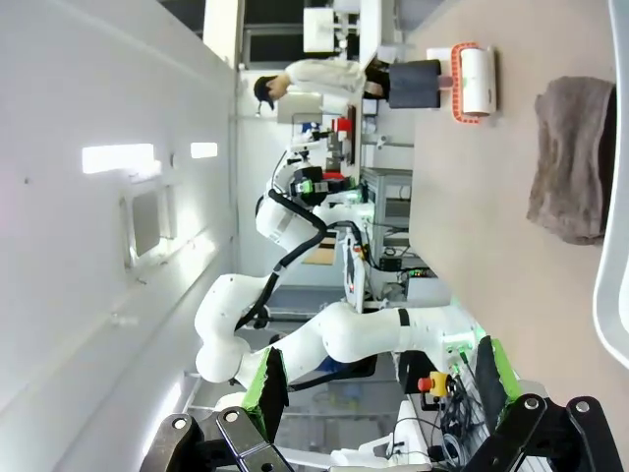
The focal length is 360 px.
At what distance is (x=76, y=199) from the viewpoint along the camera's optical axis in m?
1.875

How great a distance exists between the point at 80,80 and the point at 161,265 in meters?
1.831

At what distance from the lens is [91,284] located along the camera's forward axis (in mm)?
2054

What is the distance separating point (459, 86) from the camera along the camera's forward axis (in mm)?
479

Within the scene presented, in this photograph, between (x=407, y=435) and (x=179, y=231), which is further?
(x=179, y=231)

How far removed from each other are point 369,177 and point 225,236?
116.25 inches

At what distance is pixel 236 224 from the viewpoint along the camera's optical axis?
5.191 meters

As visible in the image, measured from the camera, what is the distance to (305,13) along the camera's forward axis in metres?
4.100

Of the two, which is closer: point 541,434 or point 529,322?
point 541,434

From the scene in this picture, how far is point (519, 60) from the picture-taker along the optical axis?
390 millimetres

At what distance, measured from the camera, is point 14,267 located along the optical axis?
1.346m

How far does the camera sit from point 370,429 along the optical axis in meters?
3.202

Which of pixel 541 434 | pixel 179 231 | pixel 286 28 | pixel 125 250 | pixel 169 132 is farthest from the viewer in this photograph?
pixel 286 28

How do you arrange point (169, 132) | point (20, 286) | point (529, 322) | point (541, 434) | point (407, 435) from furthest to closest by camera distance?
point (169, 132)
point (20, 286)
point (407, 435)
point (529, 322)
point (541, 434)

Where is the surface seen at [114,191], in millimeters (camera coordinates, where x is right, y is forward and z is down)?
(-1410, 2319, -404)

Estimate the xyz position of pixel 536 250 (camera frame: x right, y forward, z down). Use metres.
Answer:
(0.284, 0.387, 0.004)

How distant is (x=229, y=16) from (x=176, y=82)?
1.742 metres

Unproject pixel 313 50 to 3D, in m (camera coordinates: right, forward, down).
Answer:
(0.052, 4.292, -2.612)

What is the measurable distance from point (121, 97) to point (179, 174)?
124.8cm

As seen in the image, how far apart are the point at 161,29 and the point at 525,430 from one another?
3.640 meters

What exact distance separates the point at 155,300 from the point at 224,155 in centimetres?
263.9

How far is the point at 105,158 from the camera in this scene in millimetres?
2162

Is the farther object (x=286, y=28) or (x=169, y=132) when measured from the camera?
(x=286, y=28)
